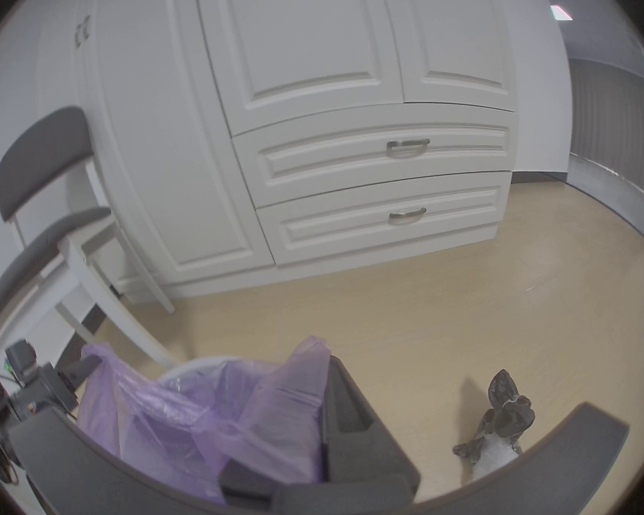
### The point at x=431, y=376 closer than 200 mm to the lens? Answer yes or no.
no

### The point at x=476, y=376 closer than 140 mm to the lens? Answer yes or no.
no

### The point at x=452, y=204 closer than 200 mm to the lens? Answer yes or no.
no

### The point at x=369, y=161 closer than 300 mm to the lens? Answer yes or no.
no

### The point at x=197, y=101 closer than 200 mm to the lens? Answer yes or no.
no

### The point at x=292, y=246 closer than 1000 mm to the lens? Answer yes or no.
yes

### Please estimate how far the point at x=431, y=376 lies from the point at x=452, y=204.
456 mm

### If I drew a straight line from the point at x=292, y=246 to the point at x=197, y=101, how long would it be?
437 mm

